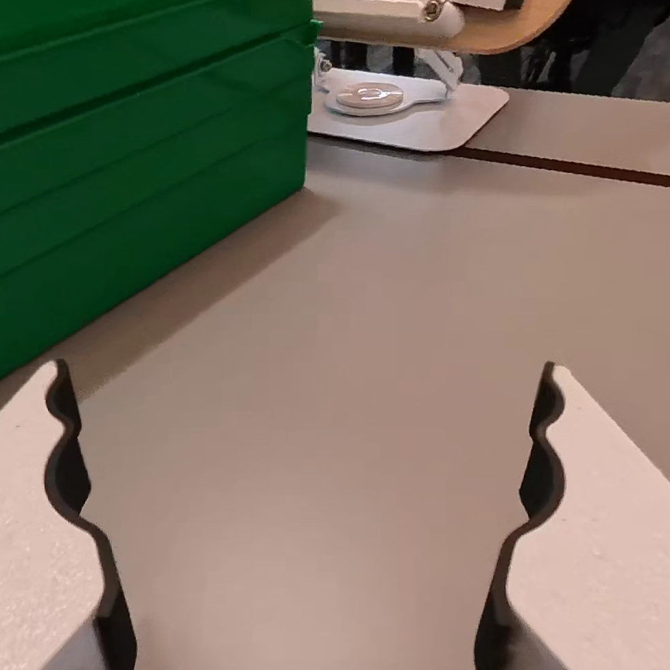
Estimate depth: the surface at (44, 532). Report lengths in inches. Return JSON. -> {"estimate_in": 2.9}
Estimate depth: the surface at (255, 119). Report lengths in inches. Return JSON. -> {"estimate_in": 13.7}
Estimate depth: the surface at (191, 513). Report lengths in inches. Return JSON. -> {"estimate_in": 8.0}
